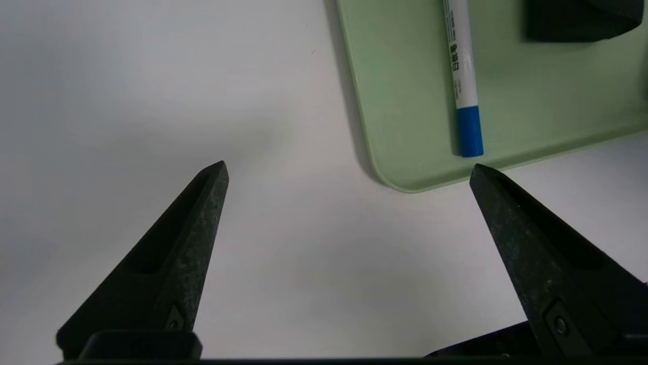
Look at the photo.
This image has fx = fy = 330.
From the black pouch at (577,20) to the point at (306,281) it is 28 cm.
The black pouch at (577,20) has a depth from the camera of 24 cm.
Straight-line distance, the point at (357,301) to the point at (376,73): 18 cm.
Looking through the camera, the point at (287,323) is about 25 cm away.
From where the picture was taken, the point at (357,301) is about 26 cm away.
